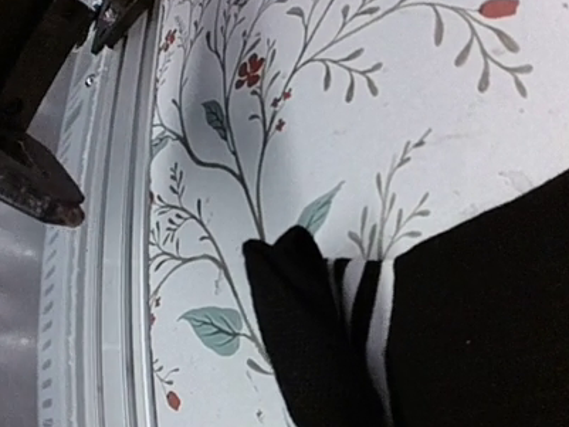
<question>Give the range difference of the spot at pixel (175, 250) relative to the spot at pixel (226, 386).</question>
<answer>3.9 centimetres.</answer>
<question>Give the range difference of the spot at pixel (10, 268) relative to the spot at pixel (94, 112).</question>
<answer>6.2 centimetres.</answer>
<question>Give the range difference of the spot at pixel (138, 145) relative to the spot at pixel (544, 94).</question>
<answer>13.4 centimetres.</answer>
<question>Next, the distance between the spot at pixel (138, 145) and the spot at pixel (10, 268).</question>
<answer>20.8 centimetres.</answer>
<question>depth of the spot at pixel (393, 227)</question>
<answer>11.3 centimetres.</answer>
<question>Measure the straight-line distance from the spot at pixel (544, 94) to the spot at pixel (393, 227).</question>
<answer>4.7 centimetres.</answer>
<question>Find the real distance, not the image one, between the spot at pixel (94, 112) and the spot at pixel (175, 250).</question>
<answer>15.7 centimetres.</answer>
